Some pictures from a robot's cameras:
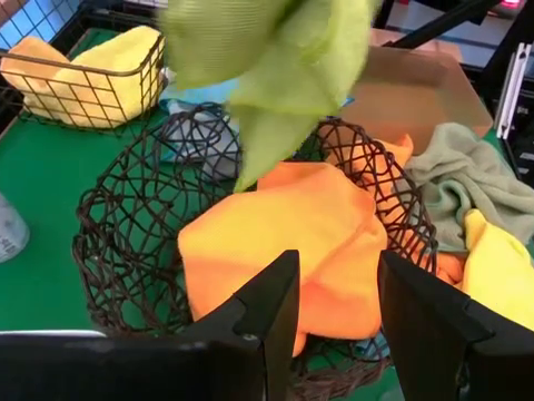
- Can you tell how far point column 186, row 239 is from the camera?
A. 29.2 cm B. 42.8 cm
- A. 29.2 cm
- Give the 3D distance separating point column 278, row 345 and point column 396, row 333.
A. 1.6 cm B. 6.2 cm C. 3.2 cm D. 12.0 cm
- C. 3.2 cm
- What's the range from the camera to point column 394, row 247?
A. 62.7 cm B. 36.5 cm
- B. 36.5 cm
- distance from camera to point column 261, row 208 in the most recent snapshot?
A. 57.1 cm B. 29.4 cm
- B. 29.4 cm
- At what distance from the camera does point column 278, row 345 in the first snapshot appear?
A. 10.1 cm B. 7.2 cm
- B. 7.2 cm
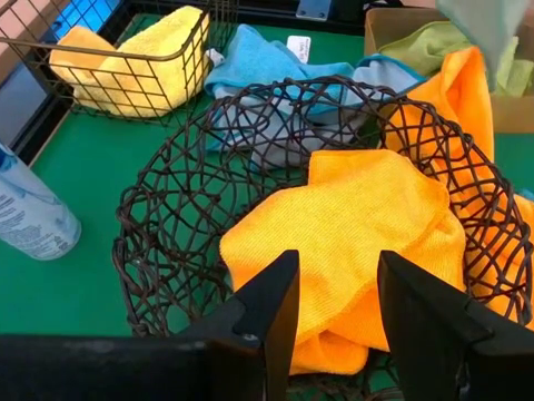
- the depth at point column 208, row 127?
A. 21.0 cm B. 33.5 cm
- B. 33.5 cm
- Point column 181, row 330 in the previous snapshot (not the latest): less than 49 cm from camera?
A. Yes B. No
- A. Yes
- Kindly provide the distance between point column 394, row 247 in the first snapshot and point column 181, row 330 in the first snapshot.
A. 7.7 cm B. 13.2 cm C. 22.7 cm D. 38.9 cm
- C. 22.7 cm
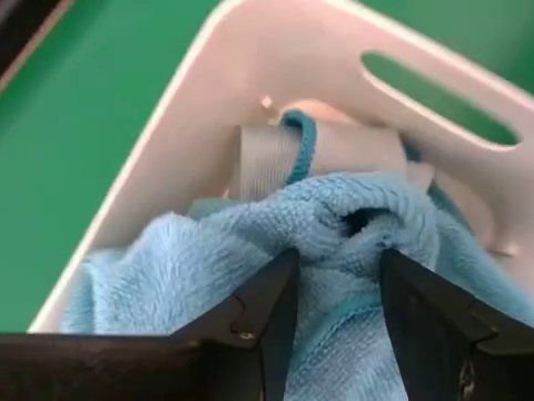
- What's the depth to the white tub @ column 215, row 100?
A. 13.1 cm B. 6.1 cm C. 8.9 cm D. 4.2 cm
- A. 13.1 cm
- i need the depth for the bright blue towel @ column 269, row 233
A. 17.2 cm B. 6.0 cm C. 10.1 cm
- C. 10.1 cm
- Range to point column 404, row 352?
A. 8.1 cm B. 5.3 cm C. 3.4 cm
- A. 8.1 cm
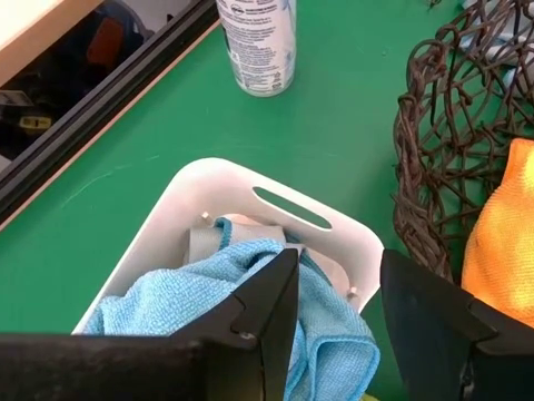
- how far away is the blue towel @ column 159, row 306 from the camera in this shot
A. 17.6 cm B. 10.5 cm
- A. 17.6 cm
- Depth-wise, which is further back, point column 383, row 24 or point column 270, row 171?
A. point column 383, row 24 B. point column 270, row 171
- A. point column 383, row 24
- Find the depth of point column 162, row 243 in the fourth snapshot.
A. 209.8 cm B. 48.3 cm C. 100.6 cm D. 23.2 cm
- D. 23.2 cm
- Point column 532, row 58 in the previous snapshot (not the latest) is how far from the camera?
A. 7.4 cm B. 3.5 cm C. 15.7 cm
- C. 15.7 cm
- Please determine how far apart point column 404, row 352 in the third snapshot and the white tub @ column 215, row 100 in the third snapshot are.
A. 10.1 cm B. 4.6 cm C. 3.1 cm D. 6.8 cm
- A. 10.1 cm
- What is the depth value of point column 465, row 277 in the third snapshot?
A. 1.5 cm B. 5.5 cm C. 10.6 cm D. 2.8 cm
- C. 10.6 cm
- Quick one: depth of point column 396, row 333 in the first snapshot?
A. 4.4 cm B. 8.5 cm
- B. 8.5 cm
